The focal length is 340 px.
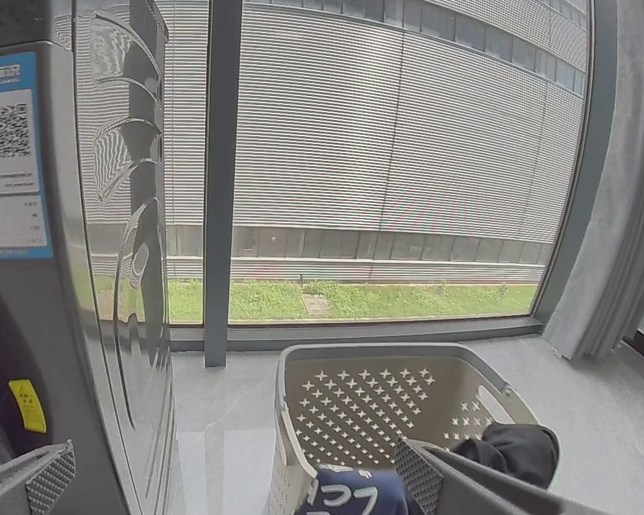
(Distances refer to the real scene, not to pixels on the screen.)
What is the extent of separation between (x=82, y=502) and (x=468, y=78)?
1.39 meters

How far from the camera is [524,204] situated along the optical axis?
52.55 inches

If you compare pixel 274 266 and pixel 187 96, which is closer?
pixel 187 96

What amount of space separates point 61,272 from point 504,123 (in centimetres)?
139.5

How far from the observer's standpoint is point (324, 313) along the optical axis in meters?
1.21

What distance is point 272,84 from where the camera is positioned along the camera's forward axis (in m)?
0.88

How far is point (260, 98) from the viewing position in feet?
2.90

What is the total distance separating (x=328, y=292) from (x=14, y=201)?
1.08m

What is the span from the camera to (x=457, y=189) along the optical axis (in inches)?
47.18

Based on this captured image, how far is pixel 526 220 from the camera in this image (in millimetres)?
1370

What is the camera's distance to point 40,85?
11.5 centimetres

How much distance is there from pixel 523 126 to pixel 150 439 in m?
1.49

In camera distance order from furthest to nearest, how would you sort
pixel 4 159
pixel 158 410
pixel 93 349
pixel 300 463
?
pixel 158 410, pixel 300 463, pixel 93 349, pixel 4 159

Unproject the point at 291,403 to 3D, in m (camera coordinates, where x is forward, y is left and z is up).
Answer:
(0.565, 0.046, -0.256)

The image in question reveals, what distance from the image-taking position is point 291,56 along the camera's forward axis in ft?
2.85

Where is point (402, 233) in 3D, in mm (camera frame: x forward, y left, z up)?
(1193, -280, 82)

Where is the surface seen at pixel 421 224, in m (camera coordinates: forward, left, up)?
(1.203, -0.347, 0.116)

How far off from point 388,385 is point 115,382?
50.3 centimetres

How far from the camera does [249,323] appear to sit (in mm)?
1132

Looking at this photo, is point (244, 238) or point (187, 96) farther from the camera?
point (244, 238)

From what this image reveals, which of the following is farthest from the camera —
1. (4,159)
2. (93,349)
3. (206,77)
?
(206,77)

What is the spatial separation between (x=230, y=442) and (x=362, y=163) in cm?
86.7

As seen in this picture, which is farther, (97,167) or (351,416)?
(351,416)
